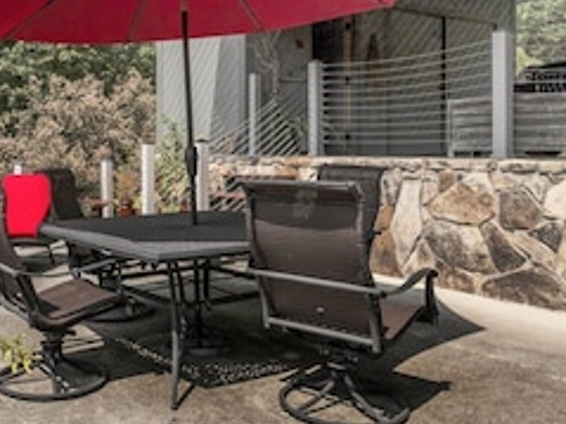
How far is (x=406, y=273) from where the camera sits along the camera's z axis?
6602 mm

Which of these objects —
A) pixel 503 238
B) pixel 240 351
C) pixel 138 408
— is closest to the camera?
pixel 138 408

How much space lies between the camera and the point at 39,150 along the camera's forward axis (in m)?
10.7

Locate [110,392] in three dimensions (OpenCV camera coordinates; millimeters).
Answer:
(-888, 905, 3527)

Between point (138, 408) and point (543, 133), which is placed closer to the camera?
point (138, 408)

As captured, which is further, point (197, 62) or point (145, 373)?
point (197, 62)

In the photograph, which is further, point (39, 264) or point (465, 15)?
point (465, 15)

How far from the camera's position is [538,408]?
360 cm

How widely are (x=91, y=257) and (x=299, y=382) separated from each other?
2.02 meters

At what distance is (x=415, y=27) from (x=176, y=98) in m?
3.62

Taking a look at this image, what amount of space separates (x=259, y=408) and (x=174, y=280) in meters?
0.72

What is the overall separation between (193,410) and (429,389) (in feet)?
3.97

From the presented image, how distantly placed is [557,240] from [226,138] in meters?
4.48

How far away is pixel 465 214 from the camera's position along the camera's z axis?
6147mm

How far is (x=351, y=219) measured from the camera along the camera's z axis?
2994mm

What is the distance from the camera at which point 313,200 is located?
10.1 ft

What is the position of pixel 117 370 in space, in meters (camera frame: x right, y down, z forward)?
(-0.93, 0.87, 3.86)

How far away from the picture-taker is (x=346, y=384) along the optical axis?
134 inches

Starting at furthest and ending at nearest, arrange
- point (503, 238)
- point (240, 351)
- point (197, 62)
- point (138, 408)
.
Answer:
point (197, 62)
point (503, 238)
point (240, 351)
point (138, 408)

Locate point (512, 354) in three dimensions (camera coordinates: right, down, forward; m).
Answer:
(1.28, 0.80, 4.47)

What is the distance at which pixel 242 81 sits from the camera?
916 centimetres

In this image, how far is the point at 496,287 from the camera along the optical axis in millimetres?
5997

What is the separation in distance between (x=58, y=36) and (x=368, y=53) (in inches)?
250
